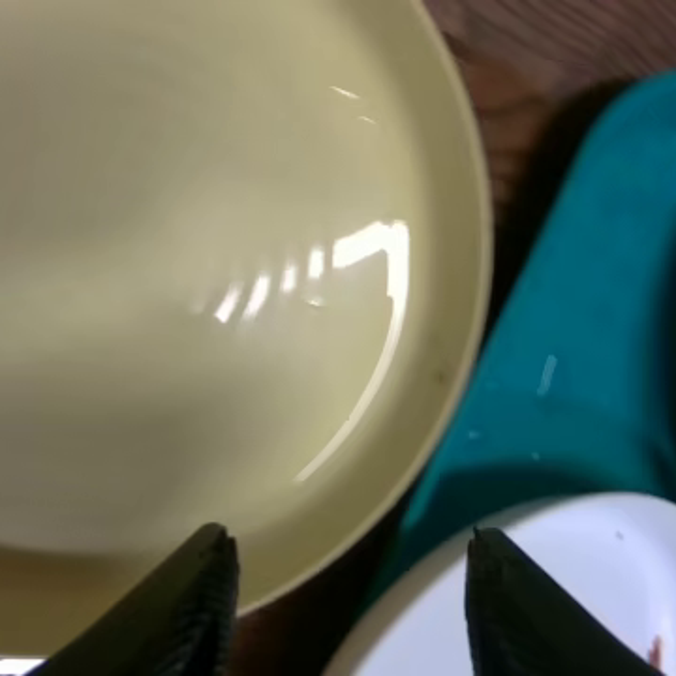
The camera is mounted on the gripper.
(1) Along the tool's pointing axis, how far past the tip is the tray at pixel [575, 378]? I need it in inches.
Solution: 4.1 inches
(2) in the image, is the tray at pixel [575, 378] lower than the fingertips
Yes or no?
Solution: no
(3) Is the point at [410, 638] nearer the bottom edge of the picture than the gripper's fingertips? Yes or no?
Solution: yes
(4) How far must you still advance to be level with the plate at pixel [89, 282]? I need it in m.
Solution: 0.068 meters
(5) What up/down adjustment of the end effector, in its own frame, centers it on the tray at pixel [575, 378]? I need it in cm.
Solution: down by 2.8 centimeters
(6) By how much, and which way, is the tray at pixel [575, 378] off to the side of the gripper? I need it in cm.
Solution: right by 7.4 centimeters
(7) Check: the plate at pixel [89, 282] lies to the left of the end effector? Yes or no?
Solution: yes
